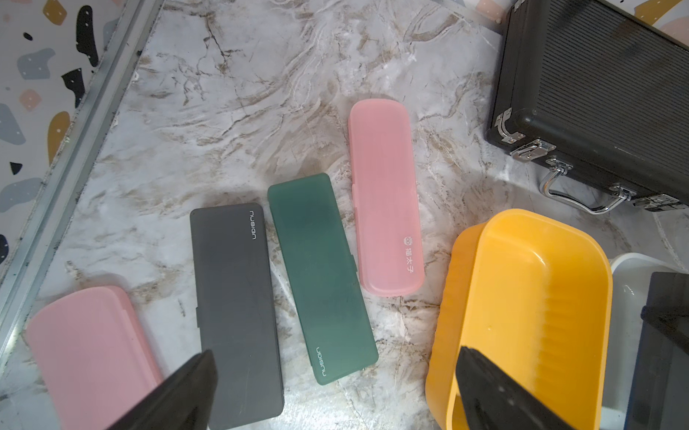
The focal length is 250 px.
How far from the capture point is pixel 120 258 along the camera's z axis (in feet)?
0.785

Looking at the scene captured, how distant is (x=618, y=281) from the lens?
330mm

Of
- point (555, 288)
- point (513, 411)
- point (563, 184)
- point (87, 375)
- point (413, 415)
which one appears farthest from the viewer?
point (563, 184)

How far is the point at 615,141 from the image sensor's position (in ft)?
1.012

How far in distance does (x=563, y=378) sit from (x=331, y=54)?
44.9cm

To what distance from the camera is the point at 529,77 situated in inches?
11.80

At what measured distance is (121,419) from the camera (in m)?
0.061

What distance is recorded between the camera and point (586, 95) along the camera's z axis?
0.311 meters

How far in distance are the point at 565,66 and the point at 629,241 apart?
266 mm

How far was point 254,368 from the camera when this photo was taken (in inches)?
9.04

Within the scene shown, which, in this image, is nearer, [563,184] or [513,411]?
[513,411]

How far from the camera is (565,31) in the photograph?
1.042 feet

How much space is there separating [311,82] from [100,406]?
1.217 ft

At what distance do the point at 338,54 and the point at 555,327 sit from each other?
41.2cm

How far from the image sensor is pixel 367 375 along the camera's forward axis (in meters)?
0.277

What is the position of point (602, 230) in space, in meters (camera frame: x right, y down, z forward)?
(0.373, 0.021, 0.373)

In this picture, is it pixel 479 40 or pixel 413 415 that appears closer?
pixel 413 415

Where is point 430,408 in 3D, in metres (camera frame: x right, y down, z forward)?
(0.094, 0.198, 0.268)

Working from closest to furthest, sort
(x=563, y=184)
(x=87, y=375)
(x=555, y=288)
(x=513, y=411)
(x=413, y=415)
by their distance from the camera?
1. (x=513, y=411)
2. (x=87, y=375)
3. (x=413, y=415)
4. (x=555, y=288)
5. (x=563, y=184)

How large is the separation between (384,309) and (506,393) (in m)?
0.231

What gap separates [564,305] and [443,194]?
0.186 metres

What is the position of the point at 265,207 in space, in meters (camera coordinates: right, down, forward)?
(-0.089, -0.008, 0.277)
